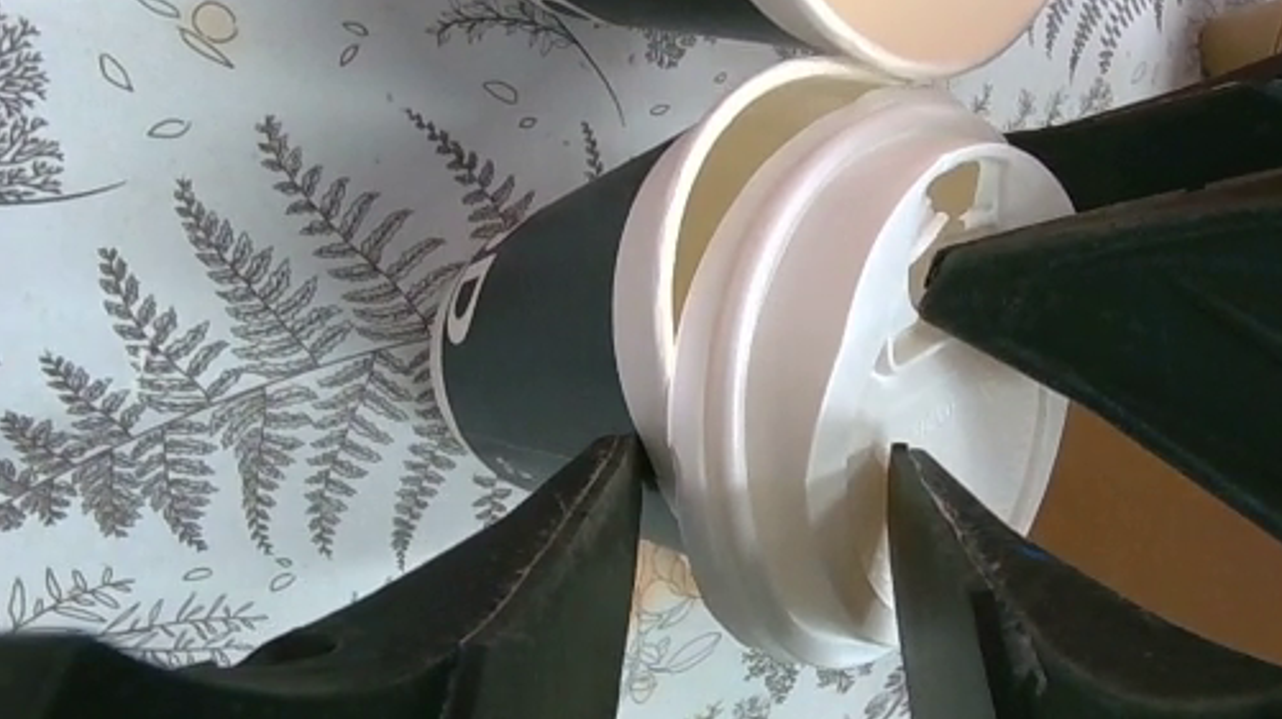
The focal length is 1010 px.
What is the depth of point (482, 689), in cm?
6.4
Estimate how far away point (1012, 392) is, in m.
0.170
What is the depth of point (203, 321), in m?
0.192
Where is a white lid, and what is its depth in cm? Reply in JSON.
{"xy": [807, 362], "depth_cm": 13.3}
